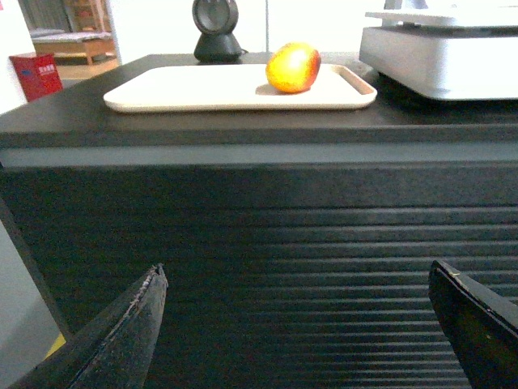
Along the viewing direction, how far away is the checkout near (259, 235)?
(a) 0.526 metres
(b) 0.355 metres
b
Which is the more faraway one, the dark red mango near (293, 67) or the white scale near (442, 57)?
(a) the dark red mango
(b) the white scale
a
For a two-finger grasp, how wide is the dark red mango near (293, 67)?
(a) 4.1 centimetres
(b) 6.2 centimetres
b
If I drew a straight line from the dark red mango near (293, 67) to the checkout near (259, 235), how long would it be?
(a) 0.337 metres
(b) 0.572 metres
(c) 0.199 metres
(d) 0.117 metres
c
